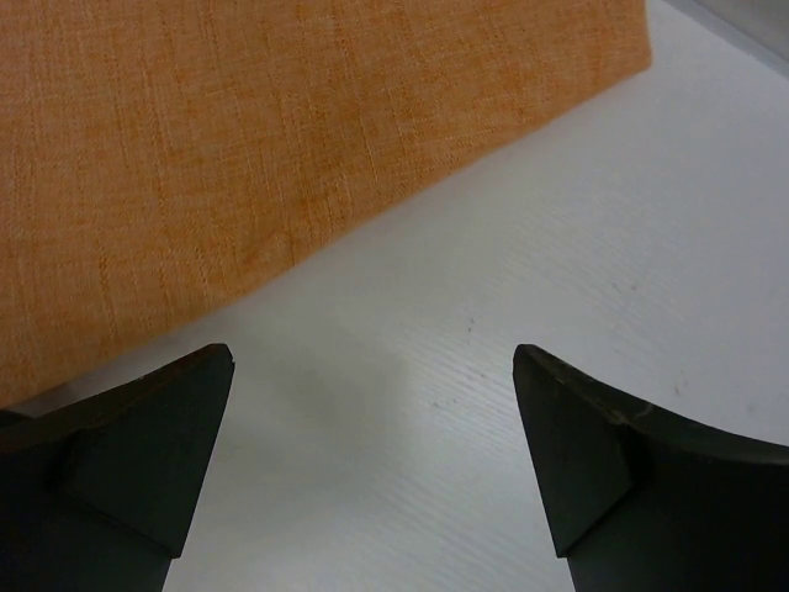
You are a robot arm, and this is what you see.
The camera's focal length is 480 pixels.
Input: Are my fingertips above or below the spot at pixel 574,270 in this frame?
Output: In the frame, the fingertips are below the spot at pixel 574,270.
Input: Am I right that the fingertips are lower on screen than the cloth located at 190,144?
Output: Yes.
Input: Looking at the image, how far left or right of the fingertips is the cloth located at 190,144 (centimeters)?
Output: 8.7cm to the left, more or less.
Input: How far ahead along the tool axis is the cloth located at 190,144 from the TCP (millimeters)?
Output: Around 110mm to go.
